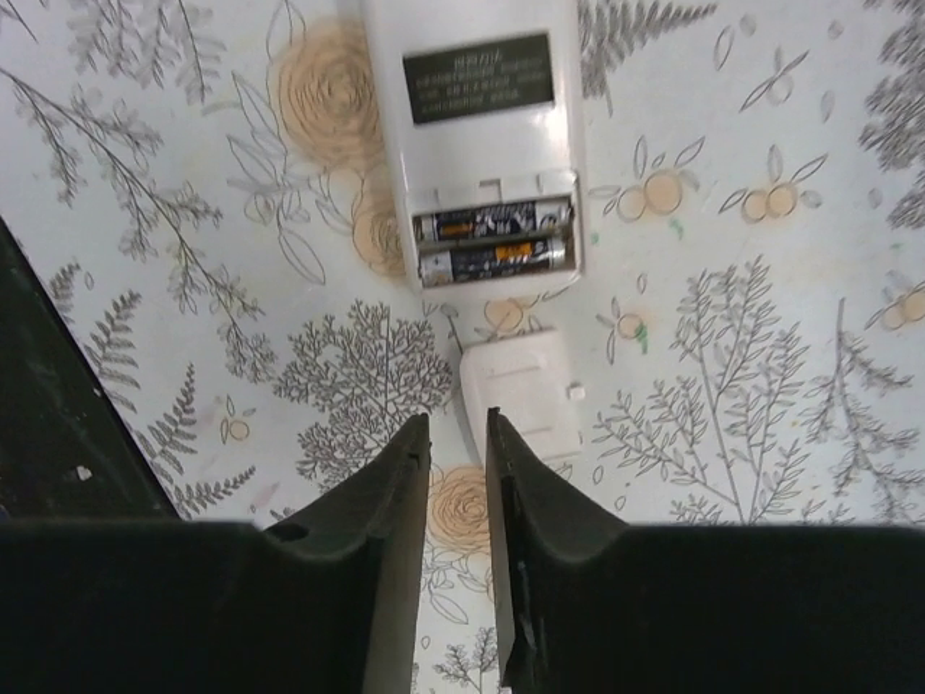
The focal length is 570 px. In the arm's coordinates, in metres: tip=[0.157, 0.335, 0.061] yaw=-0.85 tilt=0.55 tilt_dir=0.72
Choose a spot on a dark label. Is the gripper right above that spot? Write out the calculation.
Dark label: at (496, 75)
Going straight down, the gripper lands at: (459, 368)
Error right in the picture ≈ 0.009 m
Error up in the picture ≈ 0.086 m
Picture right, in the arm's axes = (cos(yaw), sin(yaw)) = (cos(-0.85), sin(-0.85)) = (0.660, -0.751)
Picture up, in the arm's axes = (-sin(yaw), cos(yaw)) = (0.751, 0.660)
Move = error right × picture right + error up × picture up = 0.009 × (0.660, -0.751) + 0.086 × (0.751, 0.660) = (0.071, 0.050) m
Goal = tip + move = (0.157, 0.335) + (0.071, 0.050) = (0.228, 0.385) m
Length of the move = √(0.071² + 0.050²) = 0.087 m
Lined up (within 0.02 m)? 0.087 ≥ 0.02, so no
